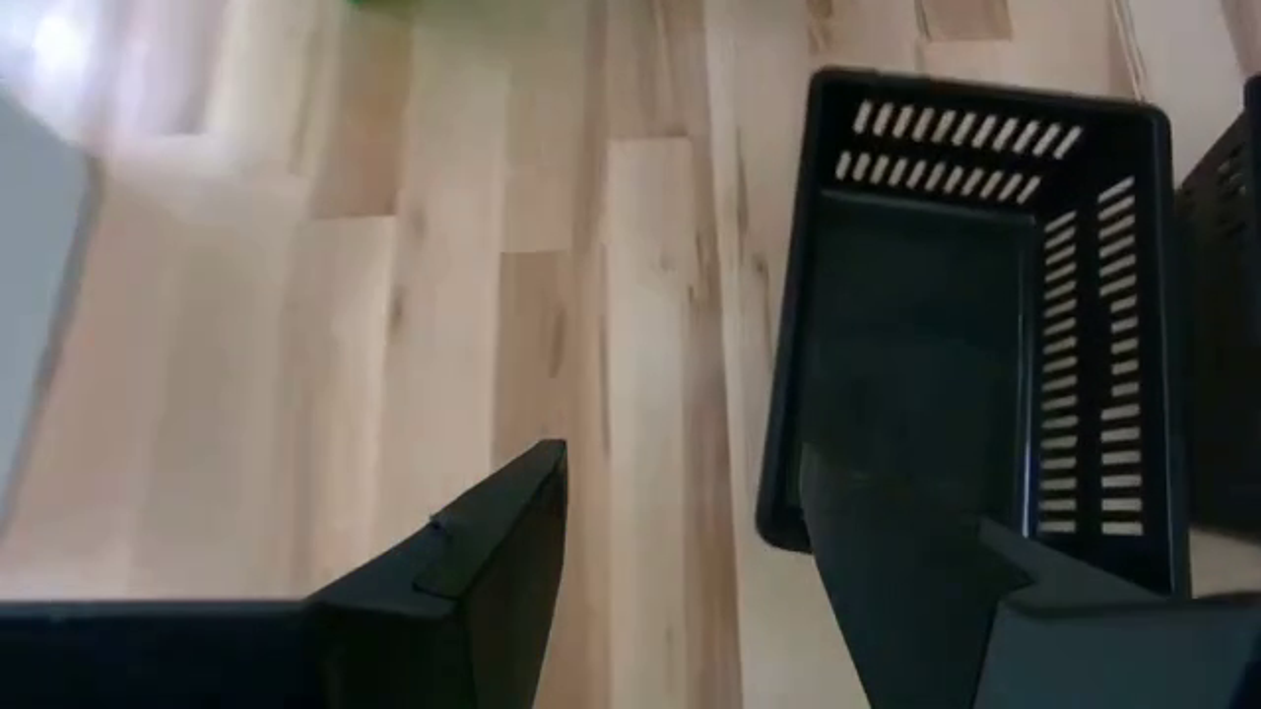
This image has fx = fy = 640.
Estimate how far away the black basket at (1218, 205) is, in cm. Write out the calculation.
True size ≈ 13.2 cm
Edge pixels: (1218, 140), (1218, 528)
Size in the image = 528 - 140 = 388 px
Depth = focal length × true size / size in the image = 640 × 13.2 / 388 = 21.8 cm
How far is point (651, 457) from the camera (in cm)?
23.4
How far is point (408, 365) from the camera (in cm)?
24.7
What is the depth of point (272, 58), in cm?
28.7
